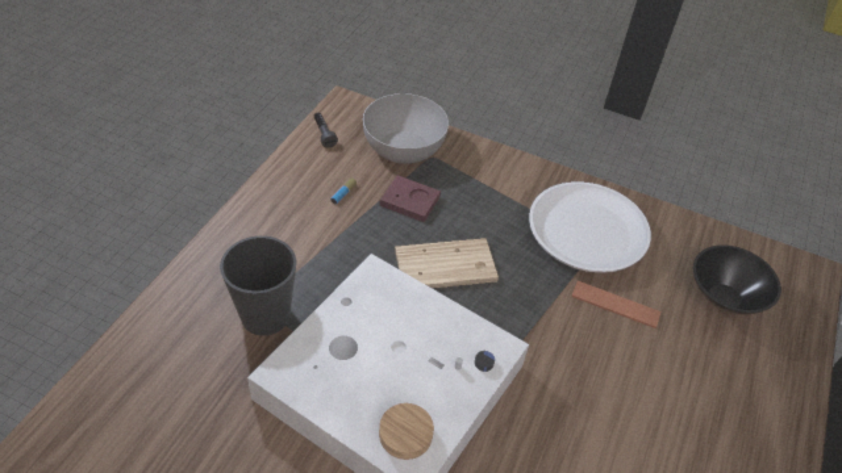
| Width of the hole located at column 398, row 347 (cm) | 1.6 centimetres |
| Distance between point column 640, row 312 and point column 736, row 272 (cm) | 13.5 centimetres |
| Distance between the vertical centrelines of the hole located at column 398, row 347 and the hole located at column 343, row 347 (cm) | 5.5 centimetres |
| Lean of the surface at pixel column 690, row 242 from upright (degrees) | 90° |
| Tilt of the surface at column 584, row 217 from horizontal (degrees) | 0° |
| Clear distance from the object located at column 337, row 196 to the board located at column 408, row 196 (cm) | 4.2 centimetres |
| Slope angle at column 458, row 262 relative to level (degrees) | 0° |
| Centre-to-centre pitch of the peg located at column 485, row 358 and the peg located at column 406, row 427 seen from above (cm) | 11.1 centimetres |
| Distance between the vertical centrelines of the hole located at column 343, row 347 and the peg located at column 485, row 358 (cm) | 14.1 centimetres |
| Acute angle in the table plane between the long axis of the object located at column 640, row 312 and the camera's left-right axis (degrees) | 24° |
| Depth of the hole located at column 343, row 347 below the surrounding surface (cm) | 2.3 centimetres |
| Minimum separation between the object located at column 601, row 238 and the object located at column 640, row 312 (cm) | 1.3 centimetres |
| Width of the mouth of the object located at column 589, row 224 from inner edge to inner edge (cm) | 14.1 centimetres |
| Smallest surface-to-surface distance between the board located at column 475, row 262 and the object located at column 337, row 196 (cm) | 10.2 centimetres |
